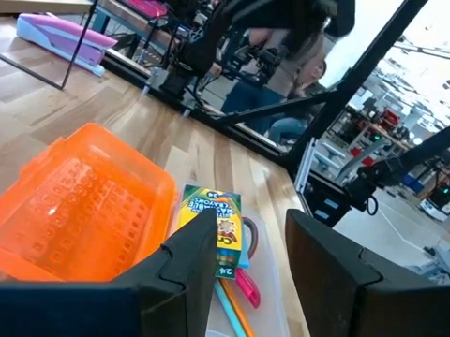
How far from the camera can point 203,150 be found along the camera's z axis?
0.63 metres

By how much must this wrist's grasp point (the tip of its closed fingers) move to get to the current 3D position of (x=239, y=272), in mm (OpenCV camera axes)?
(5, 102, 244)

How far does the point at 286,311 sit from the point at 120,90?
1.748ft

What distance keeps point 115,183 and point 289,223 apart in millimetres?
328

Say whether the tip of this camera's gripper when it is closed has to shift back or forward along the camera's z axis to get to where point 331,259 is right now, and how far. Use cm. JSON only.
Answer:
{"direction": "back", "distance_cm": 3.9}

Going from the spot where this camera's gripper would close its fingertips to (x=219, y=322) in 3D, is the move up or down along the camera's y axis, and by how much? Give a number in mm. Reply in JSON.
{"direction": "down", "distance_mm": 135}

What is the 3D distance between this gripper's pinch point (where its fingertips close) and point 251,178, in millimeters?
546

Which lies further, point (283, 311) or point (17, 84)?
point (17, 84)

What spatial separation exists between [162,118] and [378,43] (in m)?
0.51

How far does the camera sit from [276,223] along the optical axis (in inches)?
21.54

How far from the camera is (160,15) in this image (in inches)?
72.60

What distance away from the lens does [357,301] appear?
0.198 ft

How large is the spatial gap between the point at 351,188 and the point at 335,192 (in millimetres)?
60

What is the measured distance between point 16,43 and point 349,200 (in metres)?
0.89

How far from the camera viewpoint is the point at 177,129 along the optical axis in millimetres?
651

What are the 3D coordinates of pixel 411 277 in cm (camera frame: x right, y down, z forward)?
(3.8, 2.2, 6.1)

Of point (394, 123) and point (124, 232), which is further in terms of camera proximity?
point (394, 123)

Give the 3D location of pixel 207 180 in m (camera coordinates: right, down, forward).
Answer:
(-0.030, 0.022, 0.537)

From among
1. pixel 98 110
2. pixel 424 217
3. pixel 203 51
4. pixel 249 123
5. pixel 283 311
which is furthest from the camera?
pixel 424 217

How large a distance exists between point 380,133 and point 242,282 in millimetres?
4192

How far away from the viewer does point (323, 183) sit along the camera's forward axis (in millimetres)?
865

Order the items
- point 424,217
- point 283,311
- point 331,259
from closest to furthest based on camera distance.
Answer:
point 331,259 → point 283,311 → point 424,217

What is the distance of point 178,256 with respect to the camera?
0.07 m

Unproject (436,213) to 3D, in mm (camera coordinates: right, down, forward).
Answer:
(3066, 645, 4318)

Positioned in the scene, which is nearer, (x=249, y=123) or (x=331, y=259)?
(x=331, y=259)

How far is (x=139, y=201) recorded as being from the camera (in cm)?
38.5

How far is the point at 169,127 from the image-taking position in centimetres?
63.8
